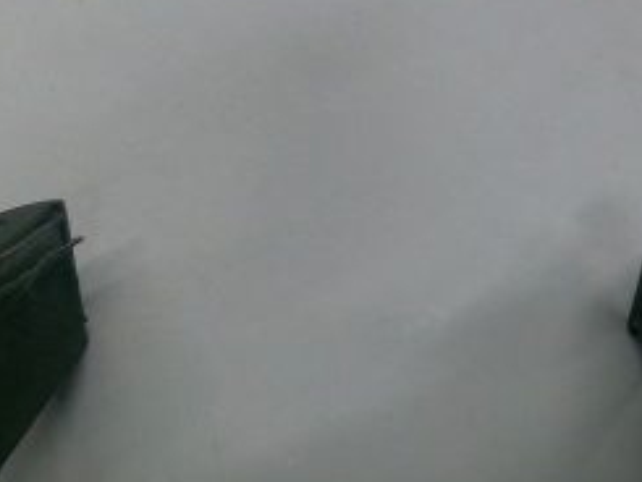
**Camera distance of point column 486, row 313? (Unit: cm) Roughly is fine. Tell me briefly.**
Point column 486, row 313 lies at roughly 9 centimeters from the camera.

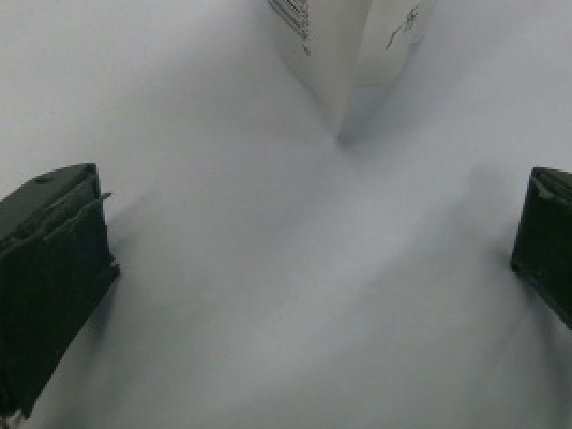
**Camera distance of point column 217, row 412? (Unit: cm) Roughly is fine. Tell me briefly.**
Point column 217, row 412 lies at roughly 8 centimeters from the camera.

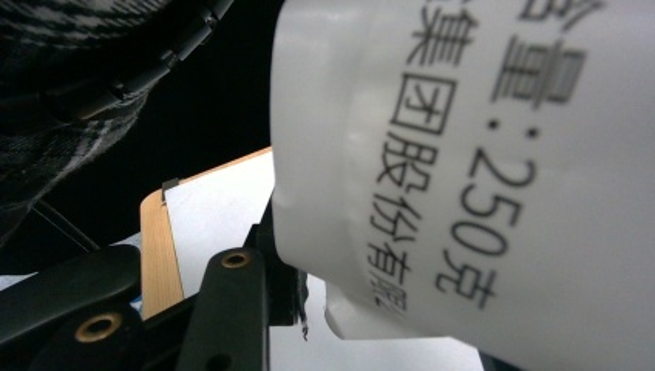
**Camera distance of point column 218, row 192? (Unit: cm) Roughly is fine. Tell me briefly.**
Point column 218, row 192 lies at roughly 36 centimeters from the camera.

